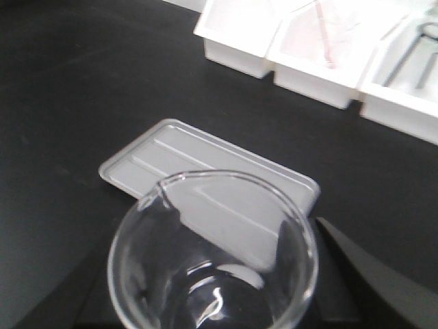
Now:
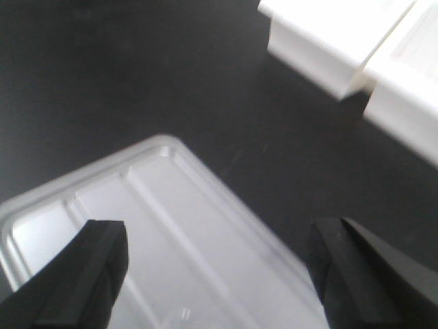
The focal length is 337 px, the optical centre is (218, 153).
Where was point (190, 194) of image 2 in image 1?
[193, 142]
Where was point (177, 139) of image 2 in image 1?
[174, 119]
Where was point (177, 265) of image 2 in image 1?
[200, 171]
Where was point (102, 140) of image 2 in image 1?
[131, 129]
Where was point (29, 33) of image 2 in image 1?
[47, 81]
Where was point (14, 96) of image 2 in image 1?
[66, 119]
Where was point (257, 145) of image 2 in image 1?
[220, 112]
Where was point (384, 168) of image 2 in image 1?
[293, 108]
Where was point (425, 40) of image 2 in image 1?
[296, 31]
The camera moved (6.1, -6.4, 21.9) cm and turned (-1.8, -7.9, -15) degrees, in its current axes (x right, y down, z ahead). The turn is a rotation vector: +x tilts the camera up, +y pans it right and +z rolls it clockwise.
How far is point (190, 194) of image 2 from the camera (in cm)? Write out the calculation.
In image 1: (193, 142)
Lens distortion: small
Corrected for the turn = (193, 142) rotated by (1.8, 7.9, 15) degrees = (244, 131)
Parallax in y = 131 - 194 = -63 px
Pixels from centre = 131 - 153 = -22 px
Depth = (focal length * move down - pixels from centre * move ahead) / parallax = (337 * (-6.4) - (-22) * 21.9) / (-63) = (-2156.8 - (-481.8)) / (-63) = -1675 / (-63) = 26.6 cm
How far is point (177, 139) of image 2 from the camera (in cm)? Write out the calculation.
In image 1: (174, 119)
Lens distortion: small
Corrected for the turn = (174, 119) rotated by (1.8, 7.9, 15) degrees = (232, 104)
Parallax in x = 232 - 177 = 55 px
Pixels from centre = 232 - 218 = 14 px
Depth = (focal length * move right - pixels from centre * move ahead) / parallax = (337 * 6.1 - 14 * 21.9) / 55 = (2055.7 - 306.6) / 55 = 1749.1 / 55 = 31.8 cm
